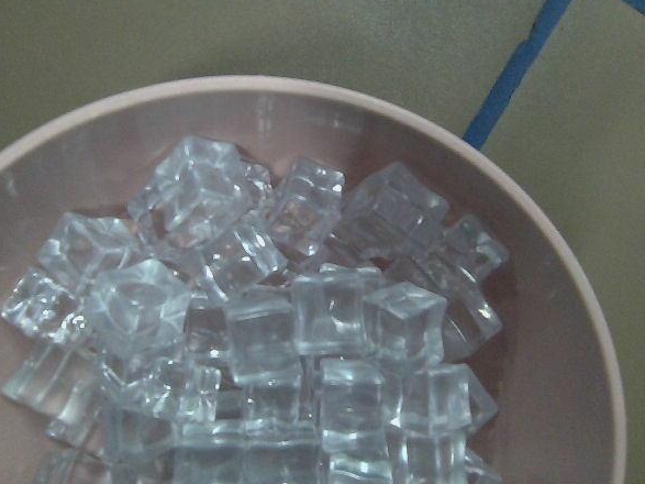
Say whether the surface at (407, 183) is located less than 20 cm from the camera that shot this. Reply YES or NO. YES.
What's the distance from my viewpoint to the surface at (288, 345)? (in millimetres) ~166 mm.
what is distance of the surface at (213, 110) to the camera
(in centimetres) ~13.5 cm.
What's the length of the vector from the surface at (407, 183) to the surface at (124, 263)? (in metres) ~0.096 m.
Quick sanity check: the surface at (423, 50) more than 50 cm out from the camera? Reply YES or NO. NO.
